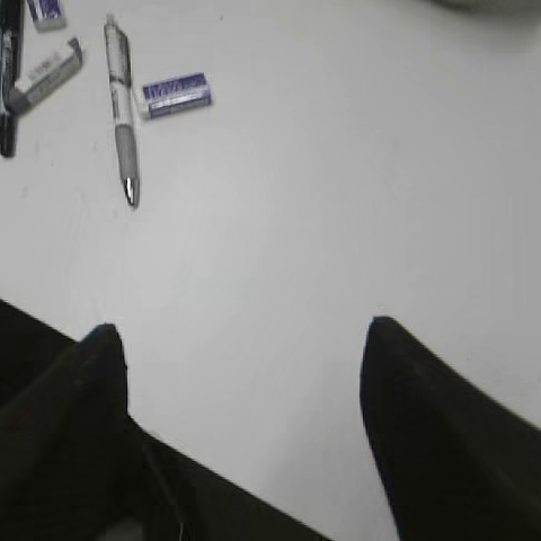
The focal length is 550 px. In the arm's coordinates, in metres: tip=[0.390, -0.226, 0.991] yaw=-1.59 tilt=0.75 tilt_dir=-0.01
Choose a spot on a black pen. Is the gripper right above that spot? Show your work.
Black pen: at (14, 19)
Where the gripper would land: (245, 407)
Gap right in the picture ~ -0.153 m
Gap up in the picture ~ 0.256 m
Picture right, in the arm's axes = (cos(yaw), sin(yaw)) = (cos(-1.59), sin(-1.59)) = (-0.019, -1.000)
Picture up, in the arm's axes = (-sin(yaw), cos(yaw)) = (1.000, -0.019)
Move = gap right * picture right + gap up * picture up = -0.153 * (-0.019, -1.000) + 0.256 * (1.000, -0.019) = (0.259, 0.148) m
New position = tip + move = (0.390, -0.226) + (0.259, 0.148) = (0.649, -0.078) m
Length of the move = sqrt(0.259**2 + 0.148**2) = 0.298 m
Lined up (within 0.02 m)? 0.298 >= 0.02, so no
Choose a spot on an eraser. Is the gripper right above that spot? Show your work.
Eraser: at (163, 98)
Where the gripper would land: (245, 407)
Gap right in the picture ~ -0.050 m
Gap up in the picture ~ 0.192 m
Picture right, in the arm's axes = (cos(yaw), sin(yaw)) = (cos(-1.59), sin(-1.59)) = (-0.019, -1.000)
Picture up, in the arm's axes = (-sin(yaw), cos(yaw)) = (1.000, -0.019)
Move = gap right * picture right + gap up * picture up = -0.050 * (-0.019, -1.000) + 0.192 * (1.000, -0.019) = (0.193, 0.046) m
New position = tip + move = (0.390, -0.226) + (0.193, 0.046) = (0.583, -0.180) m
Length of the move = sqrt(0.193**2 + 0.046**2) = 0.198 m
Lined up (within 0.02 m)? 0.198 >= 0.02, so no
